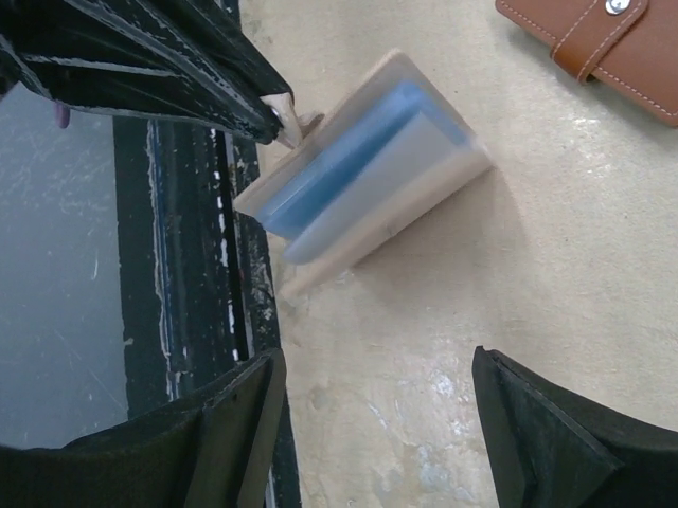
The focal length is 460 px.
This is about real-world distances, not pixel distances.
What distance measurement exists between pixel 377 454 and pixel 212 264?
0.558 feet

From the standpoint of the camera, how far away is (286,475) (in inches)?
11.13

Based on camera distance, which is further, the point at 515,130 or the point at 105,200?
the point at 105,200

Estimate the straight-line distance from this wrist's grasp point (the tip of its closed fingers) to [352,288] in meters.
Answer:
0.122

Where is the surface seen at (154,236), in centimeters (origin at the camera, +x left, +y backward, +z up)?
(13.8, -36.0, 1.3)

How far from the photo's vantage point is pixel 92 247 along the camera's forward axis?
0.403 meters

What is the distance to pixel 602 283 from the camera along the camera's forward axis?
19.5cm

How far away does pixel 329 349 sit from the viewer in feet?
0.896

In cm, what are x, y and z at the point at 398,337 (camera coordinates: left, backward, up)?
(-3.3, -24.9, -4.5)

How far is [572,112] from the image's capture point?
209 millimetres

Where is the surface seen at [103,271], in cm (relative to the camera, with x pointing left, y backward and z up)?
(19.0, -39.2, -1.4)

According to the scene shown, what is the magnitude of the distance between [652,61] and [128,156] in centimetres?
36.4

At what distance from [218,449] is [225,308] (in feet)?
0.777

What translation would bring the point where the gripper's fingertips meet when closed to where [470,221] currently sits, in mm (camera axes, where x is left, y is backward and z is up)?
(-55, -85, 45)

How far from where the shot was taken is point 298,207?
192mm

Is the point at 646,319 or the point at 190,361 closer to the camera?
the point at 646,319

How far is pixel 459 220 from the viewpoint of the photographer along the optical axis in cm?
23.6

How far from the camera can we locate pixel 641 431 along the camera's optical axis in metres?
0.069

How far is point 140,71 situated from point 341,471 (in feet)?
0.726

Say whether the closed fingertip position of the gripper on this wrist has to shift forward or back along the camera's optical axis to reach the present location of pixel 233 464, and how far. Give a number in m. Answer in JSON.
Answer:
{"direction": "back", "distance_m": 0.050}

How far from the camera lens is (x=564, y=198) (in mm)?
207

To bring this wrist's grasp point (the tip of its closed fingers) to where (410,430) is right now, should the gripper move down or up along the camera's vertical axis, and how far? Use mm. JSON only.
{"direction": "down", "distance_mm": 65}

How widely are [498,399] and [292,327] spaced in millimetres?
191

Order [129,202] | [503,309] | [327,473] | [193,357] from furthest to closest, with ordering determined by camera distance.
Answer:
[129,202]
[193,357]
[327,473]
[503,309]

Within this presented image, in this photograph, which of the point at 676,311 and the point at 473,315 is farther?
the point at 473,315

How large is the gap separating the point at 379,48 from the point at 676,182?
176mm

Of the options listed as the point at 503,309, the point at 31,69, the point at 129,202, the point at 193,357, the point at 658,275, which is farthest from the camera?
the point at 129,202
